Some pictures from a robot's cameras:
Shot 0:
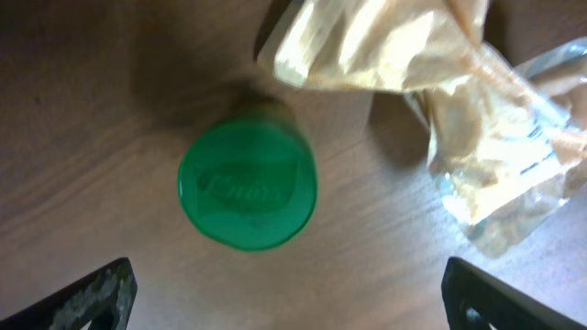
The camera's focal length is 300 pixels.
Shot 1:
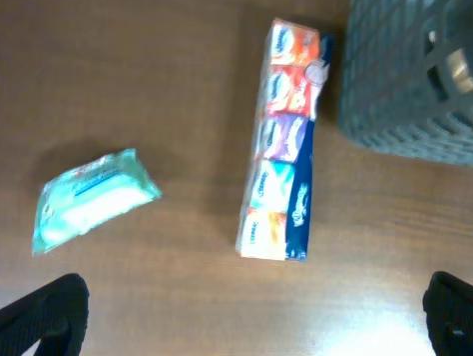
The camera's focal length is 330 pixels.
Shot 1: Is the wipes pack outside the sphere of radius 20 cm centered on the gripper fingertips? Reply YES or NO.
YES
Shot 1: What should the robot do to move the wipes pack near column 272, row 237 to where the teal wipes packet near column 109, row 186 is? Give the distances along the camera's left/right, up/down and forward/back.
left 16.2 cm, up 5.5 cm, back 2.7 cm
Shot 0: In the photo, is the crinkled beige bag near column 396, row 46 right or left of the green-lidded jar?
right
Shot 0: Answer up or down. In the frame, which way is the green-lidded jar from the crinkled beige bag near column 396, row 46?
down
